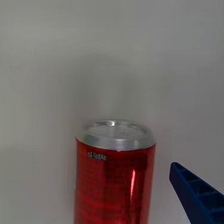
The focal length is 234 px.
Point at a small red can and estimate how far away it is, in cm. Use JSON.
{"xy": [114, 205], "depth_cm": 13.9}
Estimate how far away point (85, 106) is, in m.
0.180
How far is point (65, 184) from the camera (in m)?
0.193
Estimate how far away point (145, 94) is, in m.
0.170
